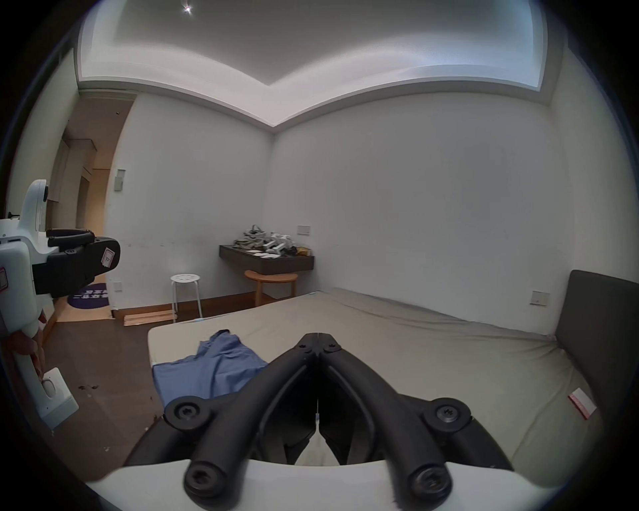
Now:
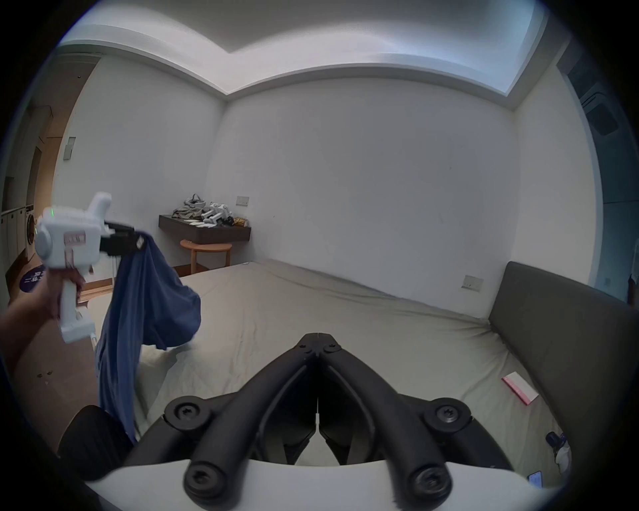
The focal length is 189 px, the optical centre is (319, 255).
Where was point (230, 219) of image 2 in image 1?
[293, 249]
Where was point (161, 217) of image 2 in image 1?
[221, 247]
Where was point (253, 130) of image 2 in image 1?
[306, 159]
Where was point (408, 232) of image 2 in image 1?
[475, 251]
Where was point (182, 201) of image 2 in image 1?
[242, 232]
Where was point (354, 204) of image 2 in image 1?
[419, 227]
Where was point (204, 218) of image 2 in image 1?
[266, 248]
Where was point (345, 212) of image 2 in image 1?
[410, 236]
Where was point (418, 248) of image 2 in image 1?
[486, 267]
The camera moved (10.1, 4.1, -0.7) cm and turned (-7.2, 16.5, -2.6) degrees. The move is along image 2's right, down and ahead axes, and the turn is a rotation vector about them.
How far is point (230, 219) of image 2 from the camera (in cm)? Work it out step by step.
Match in image 1: (293, 249)
Lens distortion: too large to triangulate
Estimated depth ≈ 158.9 cm
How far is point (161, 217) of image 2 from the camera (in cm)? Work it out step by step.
Match in image 1: (221, 247)
Lens distortion: too large to triangulate
Estimated depth ≈ 155.9 cm
